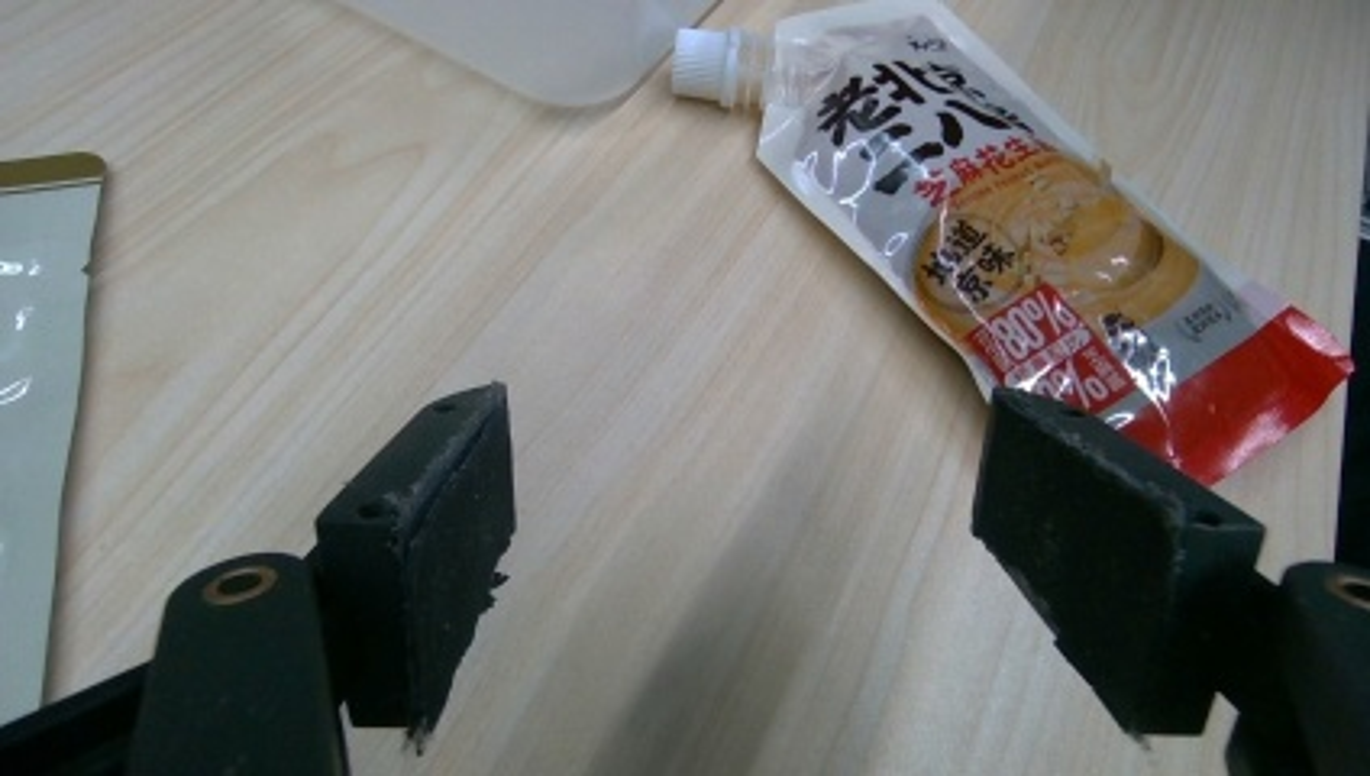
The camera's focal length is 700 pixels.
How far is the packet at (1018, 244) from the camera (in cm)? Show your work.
Real size ~ 15.2 cm
Edge pixels: (776, 39), (1259, 449)
Apparent size = sqrt((1259 - 776)**2 + (449 - 39)**2) = 634 px
Depth = focal length * real size / apparent size = 700 * 15.2 / 634 = 16.8 cm
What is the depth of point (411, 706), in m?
0.069
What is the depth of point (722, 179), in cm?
18.8
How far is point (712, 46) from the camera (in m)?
0.188
